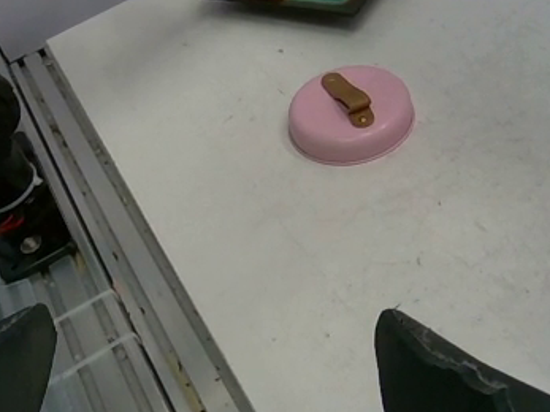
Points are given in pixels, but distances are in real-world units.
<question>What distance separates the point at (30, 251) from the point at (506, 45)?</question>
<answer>471 millimeters</answer>
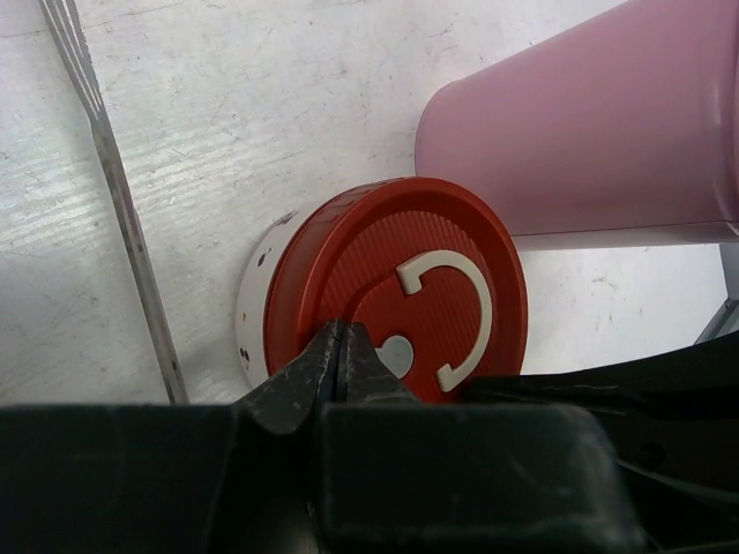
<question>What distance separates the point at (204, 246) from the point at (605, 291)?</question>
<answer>314 millimeters</answer>
